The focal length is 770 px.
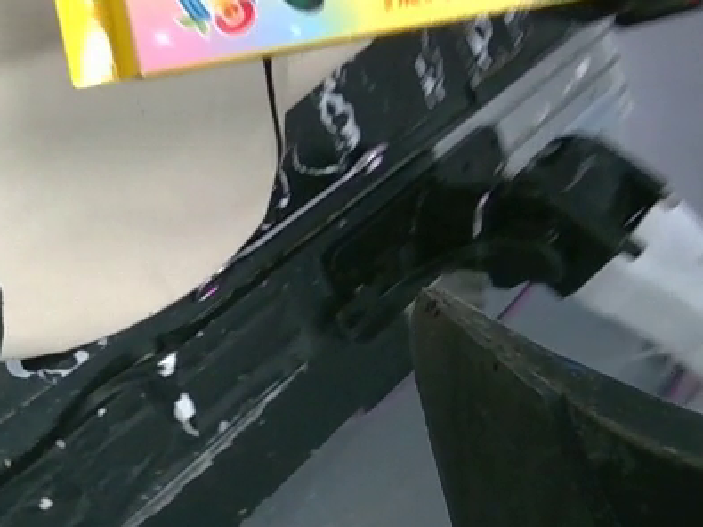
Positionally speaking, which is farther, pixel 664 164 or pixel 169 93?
pixel 664 164

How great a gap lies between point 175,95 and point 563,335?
1.524 feet

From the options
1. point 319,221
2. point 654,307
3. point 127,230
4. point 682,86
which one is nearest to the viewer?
point 127,230

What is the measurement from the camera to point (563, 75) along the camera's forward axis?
685mm

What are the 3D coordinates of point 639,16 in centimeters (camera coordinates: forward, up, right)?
(28.5, 8.7, 10.0)

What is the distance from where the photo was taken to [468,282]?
59.3 centimetres

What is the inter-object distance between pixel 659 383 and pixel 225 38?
724 millimetres

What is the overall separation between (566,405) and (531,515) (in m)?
0.02

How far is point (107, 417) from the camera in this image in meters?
0.40

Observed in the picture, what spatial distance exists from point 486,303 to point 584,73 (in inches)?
9.28

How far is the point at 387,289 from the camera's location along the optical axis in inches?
20.92

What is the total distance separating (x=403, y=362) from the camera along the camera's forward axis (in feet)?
1.83

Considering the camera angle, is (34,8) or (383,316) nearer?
(34,8)

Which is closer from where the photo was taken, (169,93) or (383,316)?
(169,93)

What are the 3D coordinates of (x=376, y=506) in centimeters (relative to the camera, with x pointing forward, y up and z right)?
(55.3, -16.7, 1.4)

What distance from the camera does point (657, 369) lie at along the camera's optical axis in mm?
837

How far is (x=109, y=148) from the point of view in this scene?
1.067ft

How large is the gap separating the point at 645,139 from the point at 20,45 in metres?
0.62

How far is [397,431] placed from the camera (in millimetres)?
562

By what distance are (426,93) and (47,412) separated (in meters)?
0.34

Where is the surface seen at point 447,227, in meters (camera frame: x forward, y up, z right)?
(0.526, 0.025, 0.061)

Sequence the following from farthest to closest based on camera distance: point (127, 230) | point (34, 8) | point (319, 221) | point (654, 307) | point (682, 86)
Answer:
point (682, 86)
point (319, 221)
point (654, 307)
point (127, 230)
point (34, 8)

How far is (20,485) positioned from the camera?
1.213ft
